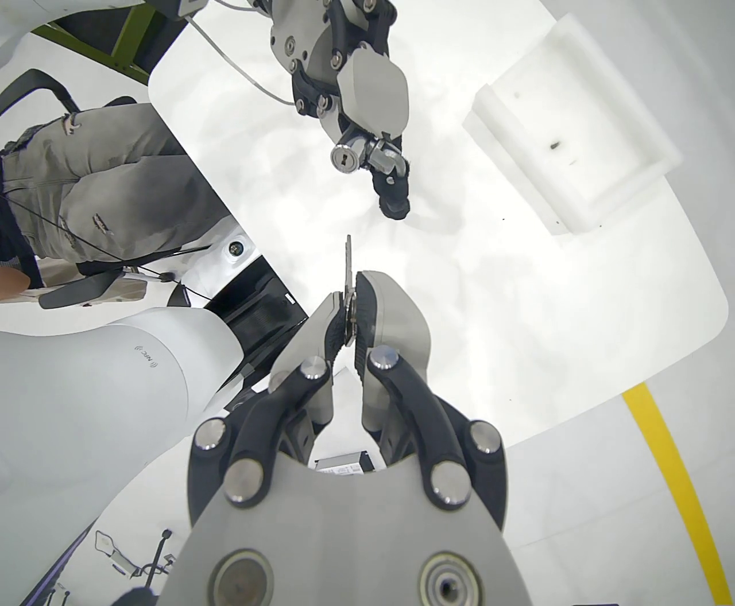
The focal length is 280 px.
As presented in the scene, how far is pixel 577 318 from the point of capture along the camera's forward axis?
1.448 feet

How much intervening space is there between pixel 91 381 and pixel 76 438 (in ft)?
0.23

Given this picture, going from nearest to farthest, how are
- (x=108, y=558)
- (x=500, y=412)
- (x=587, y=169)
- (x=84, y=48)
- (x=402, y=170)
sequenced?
(x=402, y=170) < (x=587, y=169) < (x=500, y=412) < (x=84, y=48) < (x=108, y=558)

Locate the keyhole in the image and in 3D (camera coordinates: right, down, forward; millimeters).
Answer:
(344, 160), at (-8, -81, 165)

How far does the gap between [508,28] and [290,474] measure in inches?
23.35

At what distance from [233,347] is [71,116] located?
2.267ft

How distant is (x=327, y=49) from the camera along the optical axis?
6.82 inches

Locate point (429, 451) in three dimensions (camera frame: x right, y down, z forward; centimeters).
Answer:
(1.7, 3.7, 6.3)

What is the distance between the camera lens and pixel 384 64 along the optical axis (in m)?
0.16

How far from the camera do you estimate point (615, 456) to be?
1097 mm

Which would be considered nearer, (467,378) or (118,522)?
(467,378)

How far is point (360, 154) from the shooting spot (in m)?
0.16

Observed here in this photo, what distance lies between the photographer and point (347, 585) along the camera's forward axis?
45 mm

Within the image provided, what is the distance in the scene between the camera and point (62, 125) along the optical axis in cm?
59.7

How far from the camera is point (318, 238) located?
0.51 meters

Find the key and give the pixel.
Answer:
[348,261]

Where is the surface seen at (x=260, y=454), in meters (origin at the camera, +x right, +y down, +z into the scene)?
(-0.022, 0.038, 0.063)

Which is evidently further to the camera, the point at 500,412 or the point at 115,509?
the point at 115,509

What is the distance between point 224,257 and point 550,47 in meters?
0.88
